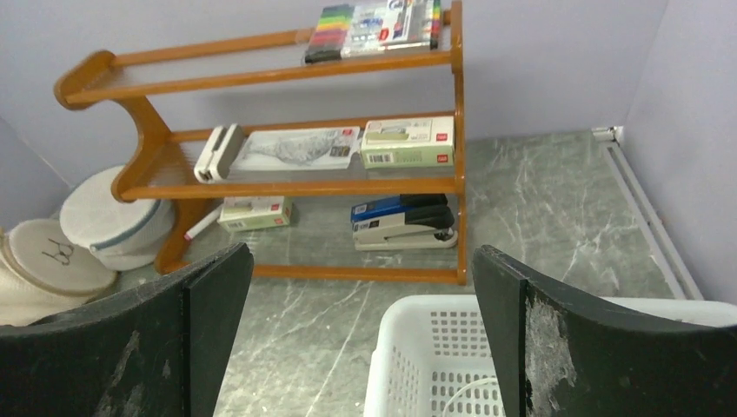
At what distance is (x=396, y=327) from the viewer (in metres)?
0.391

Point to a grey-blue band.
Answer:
(136, 228)

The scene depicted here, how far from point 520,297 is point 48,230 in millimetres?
758

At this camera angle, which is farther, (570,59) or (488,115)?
(488,115)

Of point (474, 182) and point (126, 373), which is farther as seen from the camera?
point (474, 182)

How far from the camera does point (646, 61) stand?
0.570 metres

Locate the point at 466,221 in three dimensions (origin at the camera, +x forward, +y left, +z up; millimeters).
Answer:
(581, -140, -23)

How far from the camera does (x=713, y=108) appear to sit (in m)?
0.442

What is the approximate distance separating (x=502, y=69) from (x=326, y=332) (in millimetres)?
486

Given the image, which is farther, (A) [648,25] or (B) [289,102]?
(B) [289,102]

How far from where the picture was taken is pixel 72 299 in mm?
560

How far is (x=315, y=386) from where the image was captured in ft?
1.531

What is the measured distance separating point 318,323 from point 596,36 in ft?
1.907

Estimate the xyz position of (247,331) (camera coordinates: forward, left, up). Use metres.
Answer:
(0.535, 0.182, -0.178)

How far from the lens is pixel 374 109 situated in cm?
67.7

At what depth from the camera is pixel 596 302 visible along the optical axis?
0.086m

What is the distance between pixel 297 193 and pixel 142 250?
332 millimetres

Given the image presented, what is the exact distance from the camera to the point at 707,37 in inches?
17.45
